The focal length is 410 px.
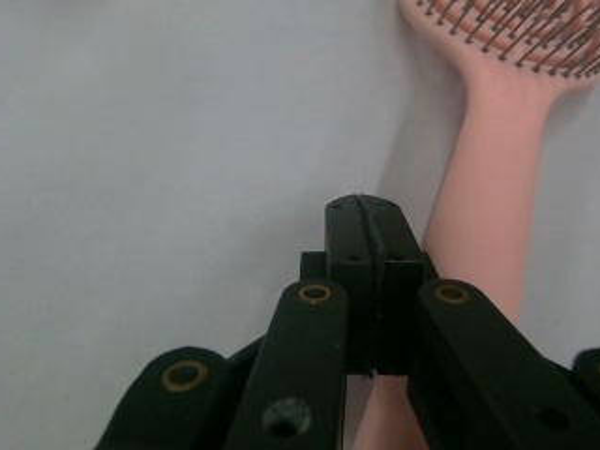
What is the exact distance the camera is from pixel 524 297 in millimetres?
116

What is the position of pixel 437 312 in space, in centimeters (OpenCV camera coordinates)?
(2.3, 1.4, 6.7)

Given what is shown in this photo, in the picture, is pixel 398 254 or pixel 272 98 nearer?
pixel 398 254

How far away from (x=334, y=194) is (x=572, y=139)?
8.1 cm

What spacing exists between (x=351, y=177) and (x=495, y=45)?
0.058 meters

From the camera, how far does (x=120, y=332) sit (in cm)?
10.8

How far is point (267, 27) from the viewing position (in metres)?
0.128

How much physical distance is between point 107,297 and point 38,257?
0.84 inches

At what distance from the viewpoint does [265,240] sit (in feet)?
0.376

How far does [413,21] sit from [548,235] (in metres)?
0.078

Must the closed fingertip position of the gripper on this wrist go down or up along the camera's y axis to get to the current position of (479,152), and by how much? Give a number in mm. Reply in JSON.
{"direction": "up", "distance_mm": 22}

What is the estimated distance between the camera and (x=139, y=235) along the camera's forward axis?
0.113m

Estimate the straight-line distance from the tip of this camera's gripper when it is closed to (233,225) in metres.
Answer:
0.033

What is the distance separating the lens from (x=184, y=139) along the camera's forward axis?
0.390ft

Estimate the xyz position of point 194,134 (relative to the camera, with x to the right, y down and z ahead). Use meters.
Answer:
(-0.031, -0.026, 0.119)

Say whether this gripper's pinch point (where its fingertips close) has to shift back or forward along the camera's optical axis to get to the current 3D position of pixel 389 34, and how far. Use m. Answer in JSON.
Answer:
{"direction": "forward", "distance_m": 0.019}

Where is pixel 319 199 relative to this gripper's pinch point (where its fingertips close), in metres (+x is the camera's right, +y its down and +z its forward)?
(-0.009, -0.009, 0.007)

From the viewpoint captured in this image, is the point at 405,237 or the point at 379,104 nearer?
the point at 405,237

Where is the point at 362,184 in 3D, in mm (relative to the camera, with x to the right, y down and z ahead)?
(19, -12, 120)

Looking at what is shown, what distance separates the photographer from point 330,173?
0.392 feet

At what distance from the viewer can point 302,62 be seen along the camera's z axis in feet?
0.413

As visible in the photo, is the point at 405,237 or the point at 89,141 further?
the point at 89,141

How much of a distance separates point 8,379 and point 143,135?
7.2 centimetres

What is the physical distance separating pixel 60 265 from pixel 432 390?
97 millimetres

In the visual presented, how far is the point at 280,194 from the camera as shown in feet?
0.385
